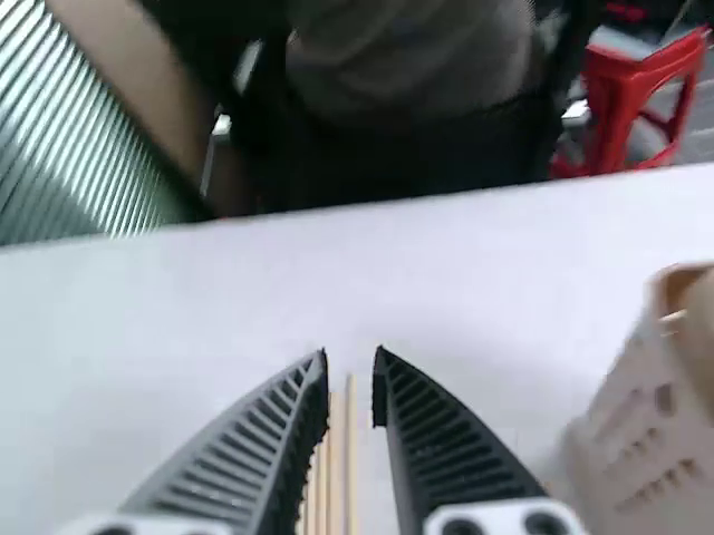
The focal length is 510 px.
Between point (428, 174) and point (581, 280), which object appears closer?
point (581, 280)

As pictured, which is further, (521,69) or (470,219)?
(521,69)

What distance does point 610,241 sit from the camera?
0.364m

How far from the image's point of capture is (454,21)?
1.593 feet

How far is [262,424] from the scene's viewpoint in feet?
0.323

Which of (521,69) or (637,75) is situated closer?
(521,69)

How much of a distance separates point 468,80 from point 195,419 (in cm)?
44.3

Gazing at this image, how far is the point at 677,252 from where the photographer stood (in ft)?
1.171

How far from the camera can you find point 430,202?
40.0 centimetres

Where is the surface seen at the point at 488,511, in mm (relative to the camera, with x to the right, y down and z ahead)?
(20, 36, 74)

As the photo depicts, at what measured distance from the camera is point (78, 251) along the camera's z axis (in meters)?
0.413

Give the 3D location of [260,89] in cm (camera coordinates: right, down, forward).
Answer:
(-9.9, -19.8, 57.9)

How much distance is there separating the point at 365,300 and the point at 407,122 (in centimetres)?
31.8

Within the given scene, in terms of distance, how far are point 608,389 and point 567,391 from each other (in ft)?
0.291

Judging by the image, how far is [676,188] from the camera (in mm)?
387

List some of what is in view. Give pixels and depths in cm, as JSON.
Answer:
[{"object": "basket", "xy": [637, 447], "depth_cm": 19.7}]

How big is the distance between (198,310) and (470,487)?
31.0cm

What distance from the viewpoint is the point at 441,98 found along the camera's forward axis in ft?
1.882
